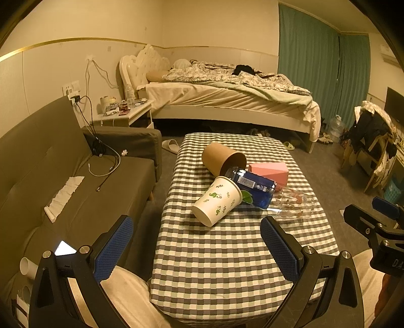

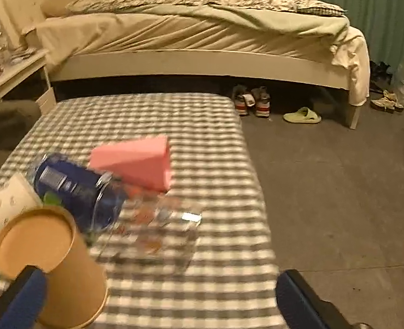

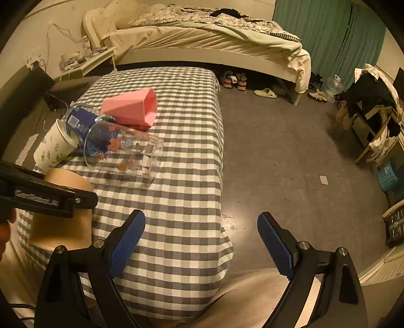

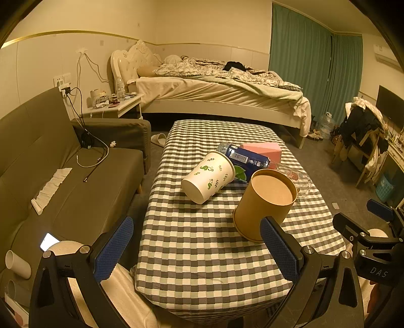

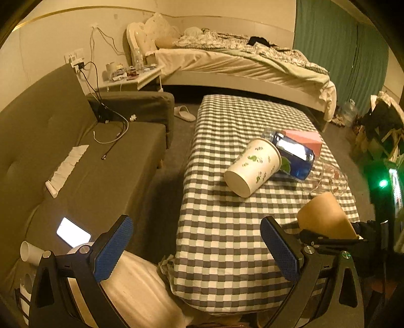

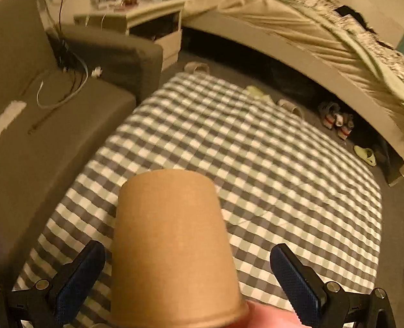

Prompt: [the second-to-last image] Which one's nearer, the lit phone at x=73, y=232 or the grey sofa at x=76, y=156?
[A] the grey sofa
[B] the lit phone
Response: [B]

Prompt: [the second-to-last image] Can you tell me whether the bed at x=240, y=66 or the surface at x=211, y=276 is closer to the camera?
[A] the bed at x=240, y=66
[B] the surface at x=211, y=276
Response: [B]

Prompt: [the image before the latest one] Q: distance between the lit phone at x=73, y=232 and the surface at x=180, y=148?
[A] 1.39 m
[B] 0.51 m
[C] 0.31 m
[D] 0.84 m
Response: [D]

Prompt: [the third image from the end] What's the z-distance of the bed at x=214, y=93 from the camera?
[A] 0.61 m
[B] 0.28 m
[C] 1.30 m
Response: [C]

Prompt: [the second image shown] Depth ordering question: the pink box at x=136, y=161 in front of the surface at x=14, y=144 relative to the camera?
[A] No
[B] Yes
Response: [B]

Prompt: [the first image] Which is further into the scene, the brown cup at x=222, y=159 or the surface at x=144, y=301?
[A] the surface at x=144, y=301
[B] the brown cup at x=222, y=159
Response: [B]

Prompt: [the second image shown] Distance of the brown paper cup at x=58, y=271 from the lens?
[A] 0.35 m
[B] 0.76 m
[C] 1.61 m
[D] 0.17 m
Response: [D]

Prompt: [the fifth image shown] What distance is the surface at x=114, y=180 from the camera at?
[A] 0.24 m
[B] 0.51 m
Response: [B]

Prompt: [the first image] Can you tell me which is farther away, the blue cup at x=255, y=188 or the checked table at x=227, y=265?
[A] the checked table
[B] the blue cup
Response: [B]

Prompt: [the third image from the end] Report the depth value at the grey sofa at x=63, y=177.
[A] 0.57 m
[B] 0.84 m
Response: [A]

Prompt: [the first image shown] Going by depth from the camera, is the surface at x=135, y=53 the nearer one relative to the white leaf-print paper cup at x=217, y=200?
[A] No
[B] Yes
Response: [A]

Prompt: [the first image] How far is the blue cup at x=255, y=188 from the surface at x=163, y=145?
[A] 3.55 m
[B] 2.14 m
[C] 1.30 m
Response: [C]

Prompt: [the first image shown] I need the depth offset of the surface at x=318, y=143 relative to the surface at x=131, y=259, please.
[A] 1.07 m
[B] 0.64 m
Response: [A]

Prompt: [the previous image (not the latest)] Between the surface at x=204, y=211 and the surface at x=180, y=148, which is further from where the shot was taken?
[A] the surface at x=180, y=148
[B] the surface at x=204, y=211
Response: [A]

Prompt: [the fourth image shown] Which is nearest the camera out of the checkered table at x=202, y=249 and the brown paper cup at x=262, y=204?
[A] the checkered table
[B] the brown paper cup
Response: [B]

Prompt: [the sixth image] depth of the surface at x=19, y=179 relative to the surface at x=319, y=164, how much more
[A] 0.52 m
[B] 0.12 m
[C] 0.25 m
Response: [B]

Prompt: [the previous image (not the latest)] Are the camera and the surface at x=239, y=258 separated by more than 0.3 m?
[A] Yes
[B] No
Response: [B]

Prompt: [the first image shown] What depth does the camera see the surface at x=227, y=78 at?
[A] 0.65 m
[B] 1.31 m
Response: [B]

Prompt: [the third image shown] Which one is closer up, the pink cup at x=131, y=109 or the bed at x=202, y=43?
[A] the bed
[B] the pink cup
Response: [B]

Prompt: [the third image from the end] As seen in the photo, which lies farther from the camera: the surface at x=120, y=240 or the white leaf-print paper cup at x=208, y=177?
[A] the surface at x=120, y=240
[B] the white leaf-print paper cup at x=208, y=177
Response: [B]

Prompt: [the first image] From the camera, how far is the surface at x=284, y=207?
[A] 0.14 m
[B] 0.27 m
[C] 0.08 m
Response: [B]

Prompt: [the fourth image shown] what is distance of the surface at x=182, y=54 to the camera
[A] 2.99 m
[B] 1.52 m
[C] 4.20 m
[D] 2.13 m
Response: [D]

